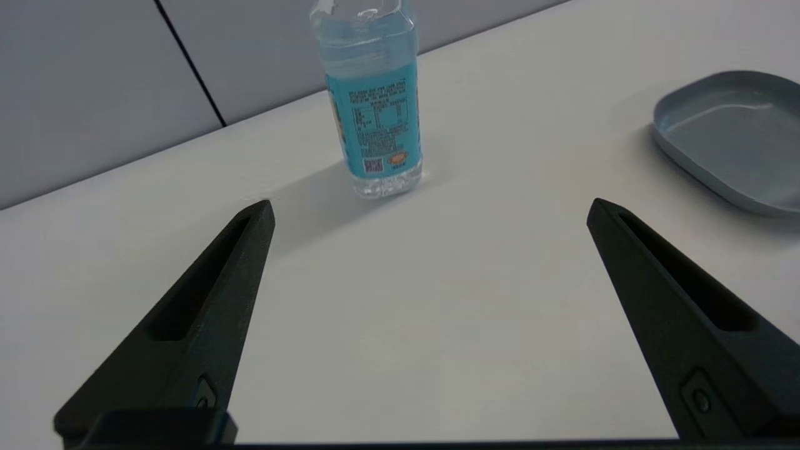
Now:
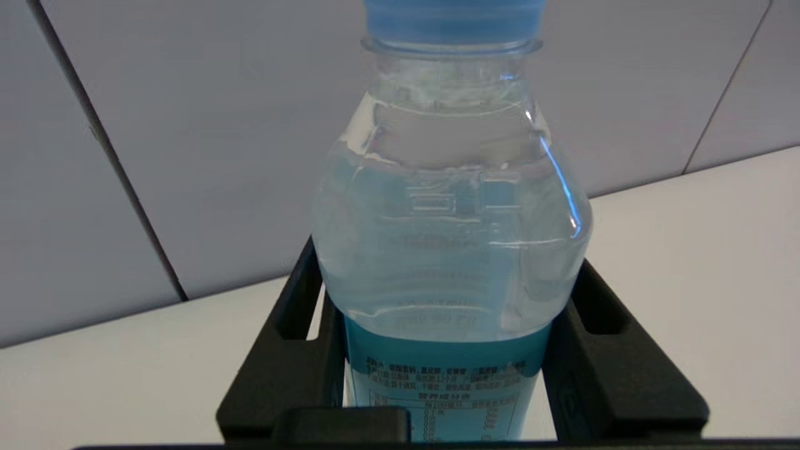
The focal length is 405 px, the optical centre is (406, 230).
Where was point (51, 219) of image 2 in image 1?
[140, 70]
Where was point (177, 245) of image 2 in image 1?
[213, 84]
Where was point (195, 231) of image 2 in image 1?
[222, 73]
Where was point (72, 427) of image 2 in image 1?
[188, 187]
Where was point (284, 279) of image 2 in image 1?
[283, 104]
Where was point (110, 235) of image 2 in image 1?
[174, 80]
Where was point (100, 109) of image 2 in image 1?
out of view
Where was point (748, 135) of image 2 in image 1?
out of view
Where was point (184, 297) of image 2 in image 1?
[223, 124]
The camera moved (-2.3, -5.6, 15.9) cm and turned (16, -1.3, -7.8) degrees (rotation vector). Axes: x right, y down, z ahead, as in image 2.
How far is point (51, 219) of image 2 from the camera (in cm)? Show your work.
In image 1: (140, 70)
Lens distortion: small
Without the rotation = (140, 70) rotated by (-16, 1.3, 7.8) degrees = (187, 161)
Shift in x = 187 - 51 = 136 px
Pixels from centre = 187 - 406 = -219 px
Depth = (focal length * move right - pixels from centre * move ahead) / shift = (405 * (-2.3) - (-219) * 15.9) / 136 = (-931.5 - (-3482.1)) / 136 = 2550.6 / 136 = 18.8 cm
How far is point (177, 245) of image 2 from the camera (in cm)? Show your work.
In image 1: (213, 84)
Lens distortion: small
Without the rotation = (213, 84) rotated by (-16, 1.3, 7.8) degrees = (249, 181)
Shift in x = 249 - 177 = 72 px
Pixels from centre = 249 - 406 = -157 px
Depth = (focal length * move right - pixels from centre * move ahead) / shift = (405 * (-2.3) - (-157) * 15.9) / 72 = (-931.5 - (-2496.3)) / 72 = 1564.8 / 72 = 21.7 cm
